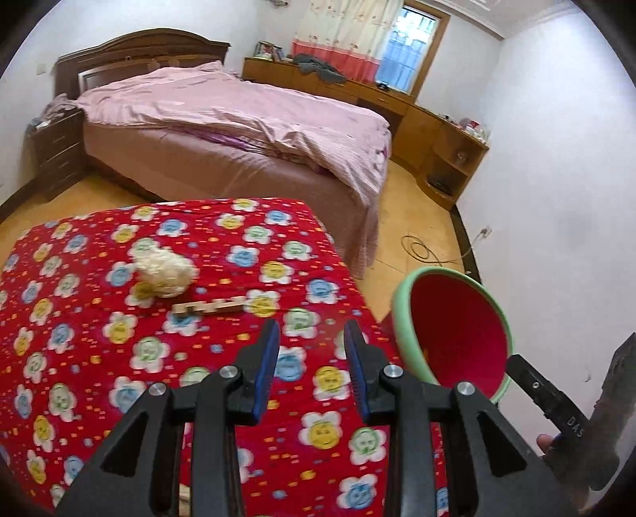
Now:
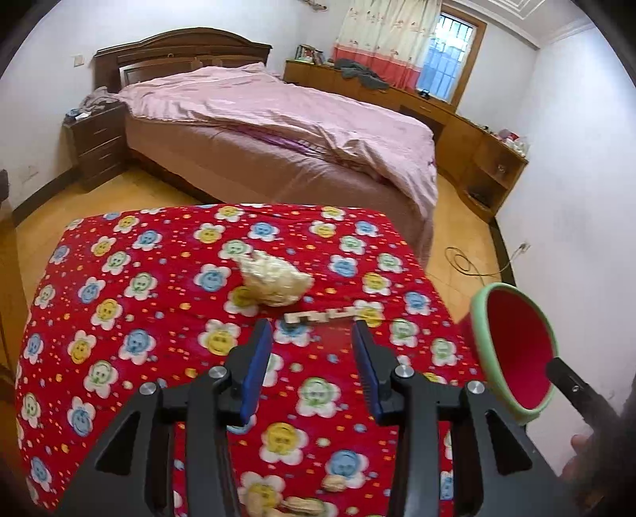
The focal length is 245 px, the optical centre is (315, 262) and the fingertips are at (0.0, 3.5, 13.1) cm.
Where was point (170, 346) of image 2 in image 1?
[82, 337]
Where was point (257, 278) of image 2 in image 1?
[142, 270]
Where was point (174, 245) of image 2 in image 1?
[95, 247]
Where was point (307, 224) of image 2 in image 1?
[215, 217]
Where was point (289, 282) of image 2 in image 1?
[174, 273]
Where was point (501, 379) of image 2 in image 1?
[424, 369]
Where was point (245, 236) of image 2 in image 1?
[154, 234]
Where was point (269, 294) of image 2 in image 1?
[159, 286]
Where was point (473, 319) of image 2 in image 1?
[394, 307]
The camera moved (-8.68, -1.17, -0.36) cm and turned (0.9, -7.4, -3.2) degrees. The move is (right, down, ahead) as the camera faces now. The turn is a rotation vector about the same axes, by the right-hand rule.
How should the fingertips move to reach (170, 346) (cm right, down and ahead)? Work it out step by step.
In image 1: (82, 337)
Lens distortion: too large to triangulate
Depth: about 18.9 cm
Right of the camera: about -13.4 cm
Down from the camera: about 7.8 cm
Offset = (right, down, depth) - fingertips = (-13.4, 7.8, 18.9) - (0.0, 3.5, 13.1) = (-13.4, 4.3, 5.8) cm
Between the fingers? no
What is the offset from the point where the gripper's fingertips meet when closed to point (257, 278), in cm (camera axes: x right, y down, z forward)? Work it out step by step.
In image 1: (142, 270)
Lens distortion: too large to triangulate
Depth: about 22.3 cm
Right of the camera = (x - centre x) * depth / focal length = (257 - 315) * 22.3 / 245 = -5.3 cm
Down from the camera = (y - centre y) * depth / focal length = (278 - 262) * 22.3 / 245 = 1.5 cm
Offset = (right, down, depth) - fingertips = (-5.3, 1.5, 22.3) - (0.0, 3.5, 13.1) = (-5.3, -2.0, 9.2) cm
Between the fingers? no
